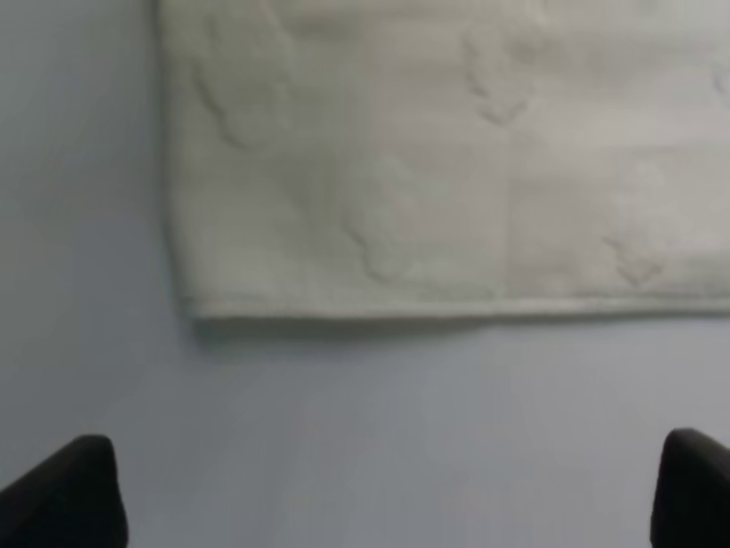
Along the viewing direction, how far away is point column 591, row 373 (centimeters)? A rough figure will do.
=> 23 cm
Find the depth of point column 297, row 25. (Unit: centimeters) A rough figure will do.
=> 23 cm
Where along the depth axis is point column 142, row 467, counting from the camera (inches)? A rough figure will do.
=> 9 in
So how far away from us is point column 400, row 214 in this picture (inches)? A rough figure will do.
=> 9 in
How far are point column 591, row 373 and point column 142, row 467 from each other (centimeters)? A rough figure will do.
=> 15 cm
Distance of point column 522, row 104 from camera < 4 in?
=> no
